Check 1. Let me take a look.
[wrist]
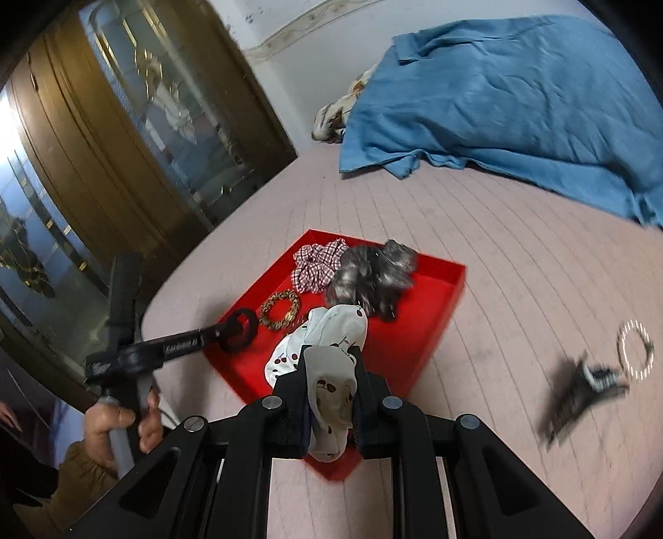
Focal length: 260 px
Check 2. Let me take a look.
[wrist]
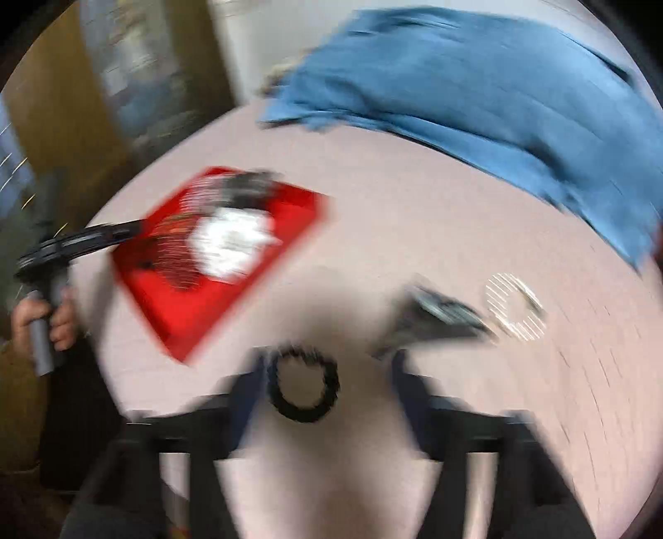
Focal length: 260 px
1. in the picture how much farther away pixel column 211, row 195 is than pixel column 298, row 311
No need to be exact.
77 millimeters
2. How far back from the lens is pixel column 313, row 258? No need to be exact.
274 millimeters
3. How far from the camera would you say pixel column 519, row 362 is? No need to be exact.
181 millimeters
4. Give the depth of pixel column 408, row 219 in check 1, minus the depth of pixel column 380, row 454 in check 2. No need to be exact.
215 millimeters
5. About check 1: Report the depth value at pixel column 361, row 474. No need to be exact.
169 millimeters
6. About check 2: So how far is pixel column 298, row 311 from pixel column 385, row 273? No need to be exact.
95 millimeters
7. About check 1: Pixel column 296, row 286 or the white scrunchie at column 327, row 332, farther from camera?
pixel column 296, row 286
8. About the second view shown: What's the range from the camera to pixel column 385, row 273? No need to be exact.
254 millimeters
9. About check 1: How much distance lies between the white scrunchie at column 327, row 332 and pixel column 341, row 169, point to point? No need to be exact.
481 millimeters
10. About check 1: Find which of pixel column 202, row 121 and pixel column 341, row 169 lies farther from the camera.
pixel column 202, row 121
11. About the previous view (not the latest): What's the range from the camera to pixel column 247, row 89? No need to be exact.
855 millimeters
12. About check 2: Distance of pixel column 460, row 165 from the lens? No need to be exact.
365 millimeters
